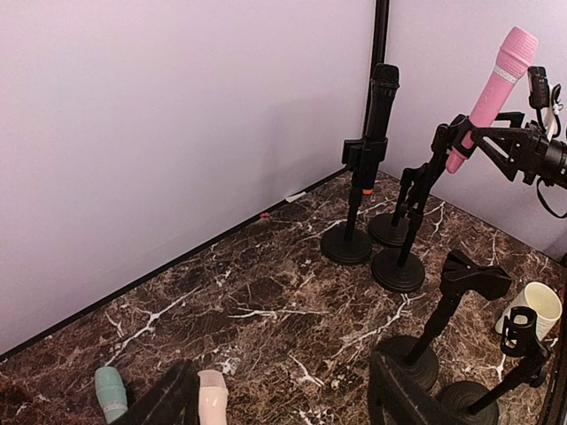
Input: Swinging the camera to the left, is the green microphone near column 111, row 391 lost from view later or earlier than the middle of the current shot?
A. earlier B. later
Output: B
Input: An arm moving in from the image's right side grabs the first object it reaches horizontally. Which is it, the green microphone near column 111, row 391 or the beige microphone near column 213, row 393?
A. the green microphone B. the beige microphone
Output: B
